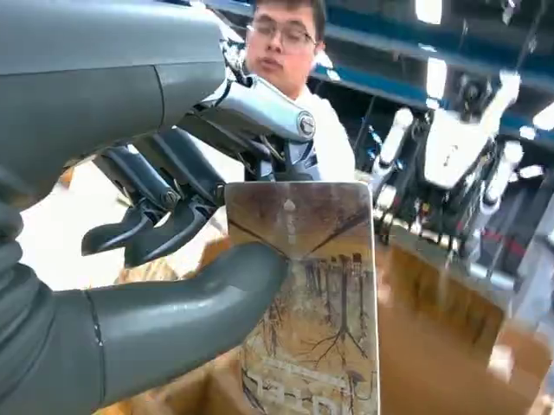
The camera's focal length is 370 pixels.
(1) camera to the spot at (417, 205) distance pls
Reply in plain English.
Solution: From the lens, the spot at (417, 205) is about 195 centimeters away.
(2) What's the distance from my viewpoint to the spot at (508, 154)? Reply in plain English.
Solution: From the viewpoint of this photo, the spot at (508, 154) is 171 centimeters away.
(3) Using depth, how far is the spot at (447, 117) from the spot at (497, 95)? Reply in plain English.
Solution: The segment joining the spot at (447, 117) and the spot at (497, 95) has a length of 24 centimeters.
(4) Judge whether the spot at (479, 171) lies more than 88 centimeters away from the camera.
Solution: yes
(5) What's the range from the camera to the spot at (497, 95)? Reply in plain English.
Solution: The photo places the spot at (497, 95) at a depth of 171 centimeters.
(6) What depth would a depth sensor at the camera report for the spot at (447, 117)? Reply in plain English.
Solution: The estimated depth of the spot at (447, 117) from the camera is 175 centimeters.
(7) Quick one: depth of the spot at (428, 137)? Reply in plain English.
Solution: Seen from the camera, the spot at (428, 137) lies at a depth of 181 centimeters.
